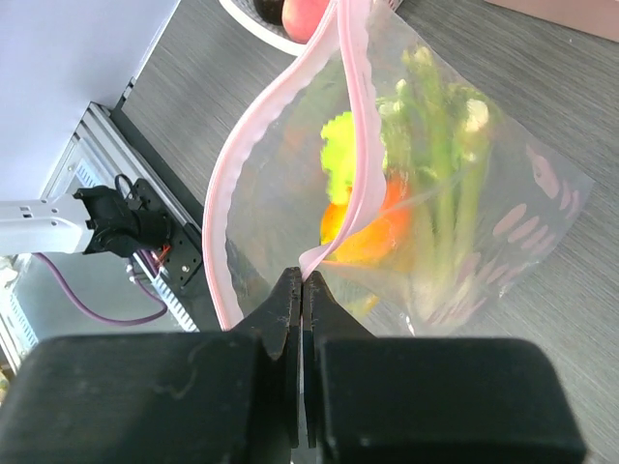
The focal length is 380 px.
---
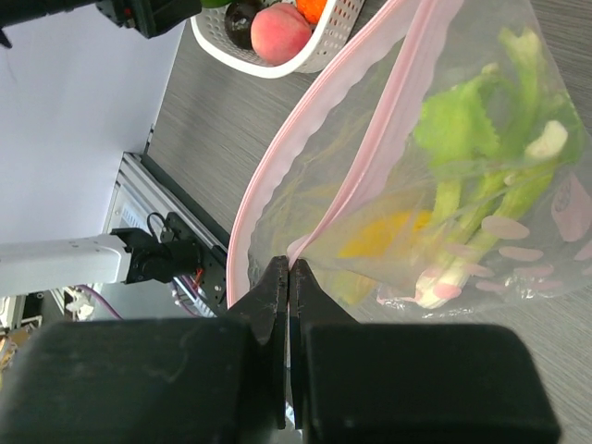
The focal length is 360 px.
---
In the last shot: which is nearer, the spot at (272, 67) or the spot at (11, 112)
The spot at (272, 67).
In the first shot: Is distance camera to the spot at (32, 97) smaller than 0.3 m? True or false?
False.
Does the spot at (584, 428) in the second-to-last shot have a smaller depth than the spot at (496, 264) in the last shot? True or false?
False.
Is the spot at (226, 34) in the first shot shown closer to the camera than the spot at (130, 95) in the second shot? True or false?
True.
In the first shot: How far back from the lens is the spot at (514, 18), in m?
About 0.395 m.
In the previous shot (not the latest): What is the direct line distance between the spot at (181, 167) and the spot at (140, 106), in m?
About 0.151 m.
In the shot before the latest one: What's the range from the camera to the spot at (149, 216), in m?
About 0.578 m.
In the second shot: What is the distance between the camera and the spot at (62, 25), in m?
About 0.578 m.
